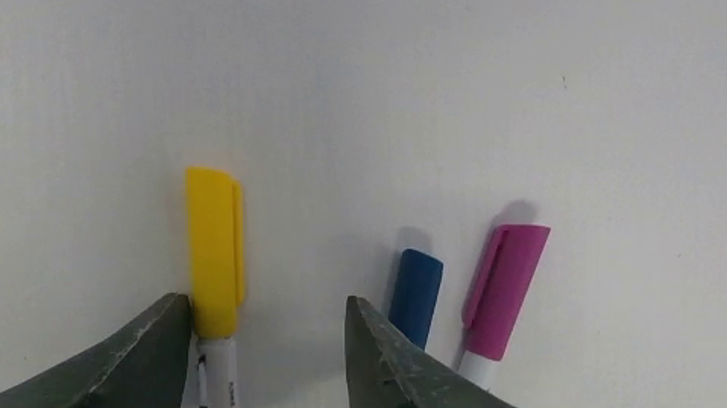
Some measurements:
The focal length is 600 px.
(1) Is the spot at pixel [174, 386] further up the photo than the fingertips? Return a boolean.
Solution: False.
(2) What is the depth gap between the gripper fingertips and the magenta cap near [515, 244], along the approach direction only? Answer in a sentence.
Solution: It's 2.7 cm.
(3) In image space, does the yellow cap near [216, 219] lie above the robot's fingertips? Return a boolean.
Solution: True.
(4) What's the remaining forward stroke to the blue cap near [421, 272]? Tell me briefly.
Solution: 1.5 cm.
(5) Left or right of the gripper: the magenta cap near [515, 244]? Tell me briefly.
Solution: right
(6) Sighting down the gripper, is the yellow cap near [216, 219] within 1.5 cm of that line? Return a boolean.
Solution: false
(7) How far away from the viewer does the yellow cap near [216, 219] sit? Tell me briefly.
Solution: Estimated at 14.4 cm.
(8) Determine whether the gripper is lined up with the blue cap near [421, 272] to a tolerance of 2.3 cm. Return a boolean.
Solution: false
